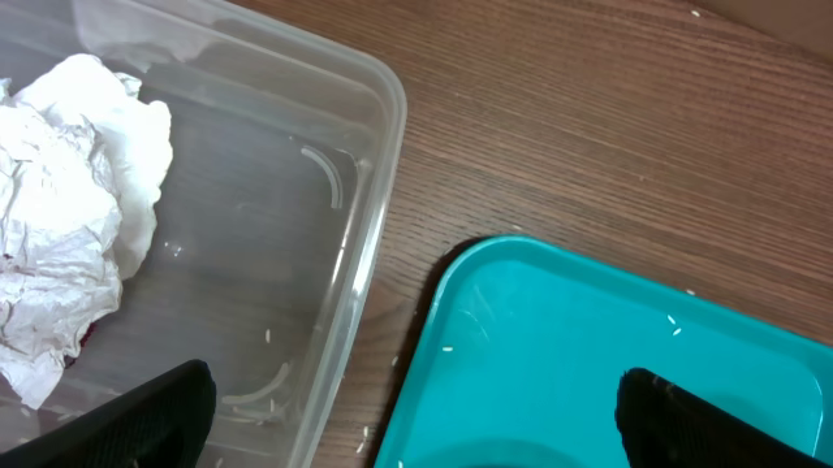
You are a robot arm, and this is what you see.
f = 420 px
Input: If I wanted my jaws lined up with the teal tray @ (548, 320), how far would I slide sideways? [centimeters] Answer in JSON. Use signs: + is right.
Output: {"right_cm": 8.1}
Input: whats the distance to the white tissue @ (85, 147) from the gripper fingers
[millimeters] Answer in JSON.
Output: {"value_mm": 184}
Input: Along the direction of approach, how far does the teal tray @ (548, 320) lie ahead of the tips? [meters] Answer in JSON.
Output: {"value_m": 0.141}
